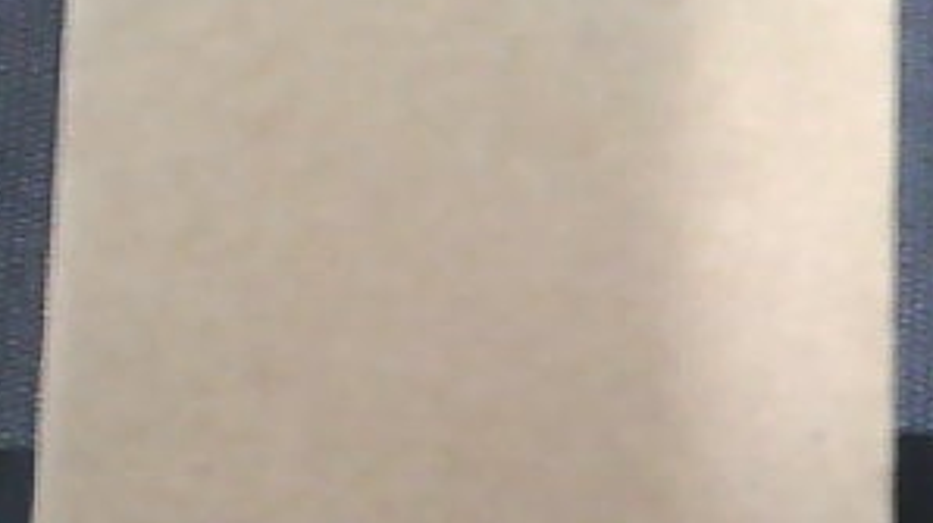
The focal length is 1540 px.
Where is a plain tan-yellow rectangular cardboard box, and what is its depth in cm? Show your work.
Pixel: (471, 380)
Edges: (60, 171), (890, 179)
Apparent size = sqrt((890 - 60)^2 + (179 - 171)^2) = 830 px
Real size: about 4.7 cm
Depth = focal length * real size / apparent size = 1540 * 4.7 / 830 = 8.7 cm
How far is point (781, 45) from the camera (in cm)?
8.7
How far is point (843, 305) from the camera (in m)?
0.09
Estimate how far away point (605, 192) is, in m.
0.09
